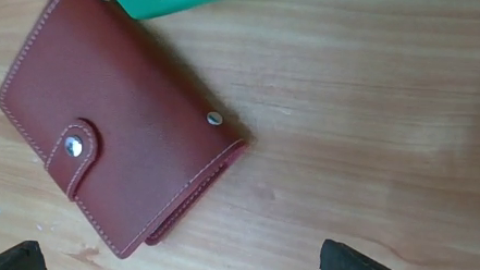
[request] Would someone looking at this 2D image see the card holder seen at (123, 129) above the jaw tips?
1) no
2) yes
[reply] 2
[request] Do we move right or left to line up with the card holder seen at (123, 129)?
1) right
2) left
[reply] 2
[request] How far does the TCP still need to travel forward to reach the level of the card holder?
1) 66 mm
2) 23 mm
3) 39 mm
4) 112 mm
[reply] 1
